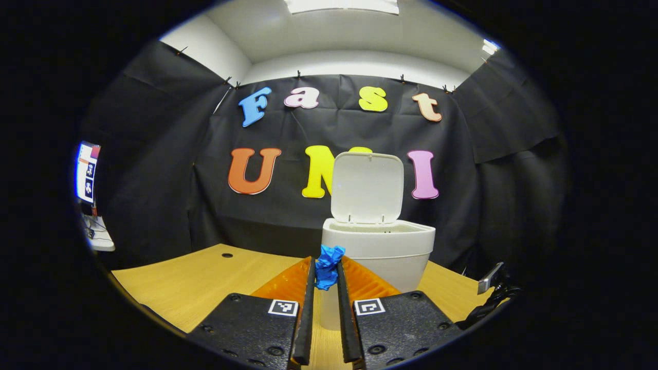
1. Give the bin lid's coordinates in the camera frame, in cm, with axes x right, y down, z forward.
(10.6, -4.1, 40.4)
